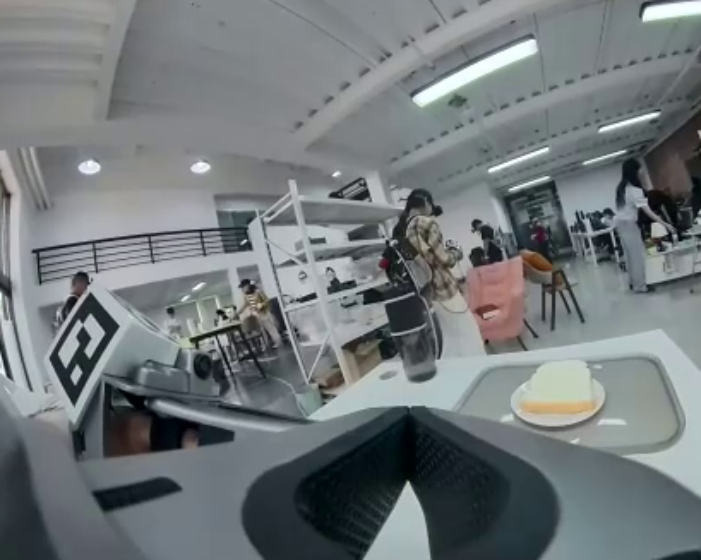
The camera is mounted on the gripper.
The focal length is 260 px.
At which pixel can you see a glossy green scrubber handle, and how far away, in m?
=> Glossy green scrubber handle not visible
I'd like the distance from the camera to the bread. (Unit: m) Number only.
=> 0.31
